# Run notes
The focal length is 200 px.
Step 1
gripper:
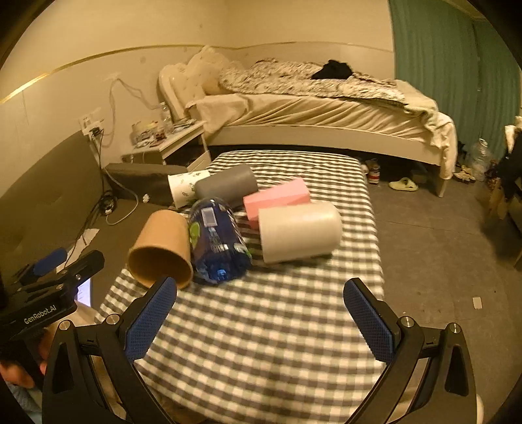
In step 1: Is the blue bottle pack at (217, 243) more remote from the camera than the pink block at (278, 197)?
no
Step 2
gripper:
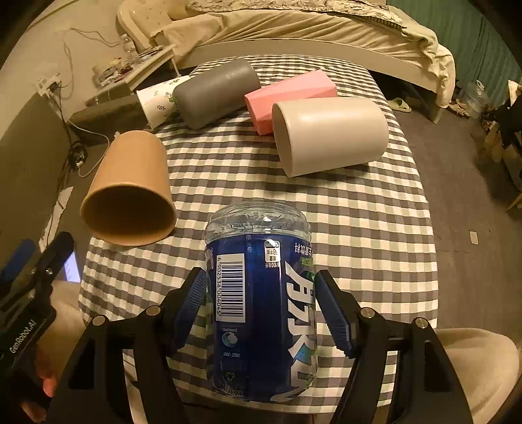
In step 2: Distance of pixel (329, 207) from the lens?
17.4 cm
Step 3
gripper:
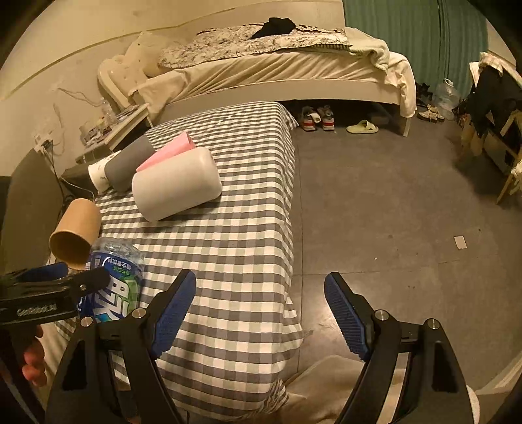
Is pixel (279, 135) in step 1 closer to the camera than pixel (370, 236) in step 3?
no
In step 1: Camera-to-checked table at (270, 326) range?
20.0 cm
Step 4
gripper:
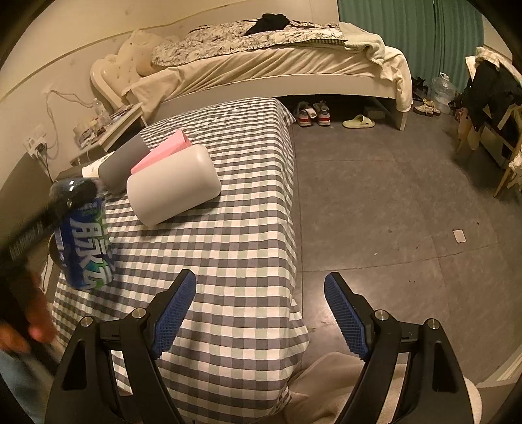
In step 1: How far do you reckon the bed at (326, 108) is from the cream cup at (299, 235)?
109.4 cm
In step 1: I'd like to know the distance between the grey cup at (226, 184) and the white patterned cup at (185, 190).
8.7 cm
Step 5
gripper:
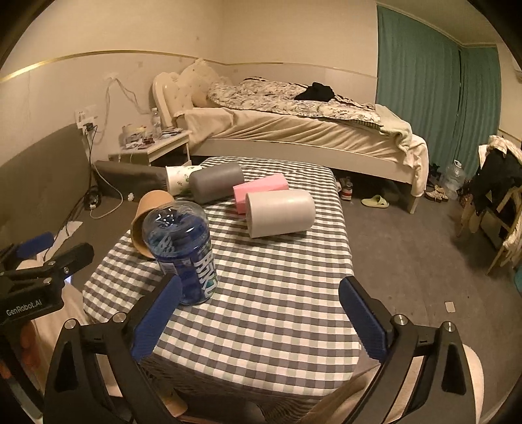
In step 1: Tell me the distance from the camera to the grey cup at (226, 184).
32.2 cm
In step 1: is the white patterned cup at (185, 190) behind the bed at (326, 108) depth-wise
no
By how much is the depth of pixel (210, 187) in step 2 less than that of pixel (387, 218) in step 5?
103.7 cm
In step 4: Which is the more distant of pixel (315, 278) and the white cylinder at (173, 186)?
pixel (315, 278)
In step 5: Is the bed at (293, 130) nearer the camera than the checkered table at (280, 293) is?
no
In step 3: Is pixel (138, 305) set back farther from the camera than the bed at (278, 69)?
no
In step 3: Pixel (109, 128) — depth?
83.5 cm
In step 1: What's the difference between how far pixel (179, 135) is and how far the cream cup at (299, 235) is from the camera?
77.9 cm
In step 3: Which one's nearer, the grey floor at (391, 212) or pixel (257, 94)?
the grey floor at (391, 212)
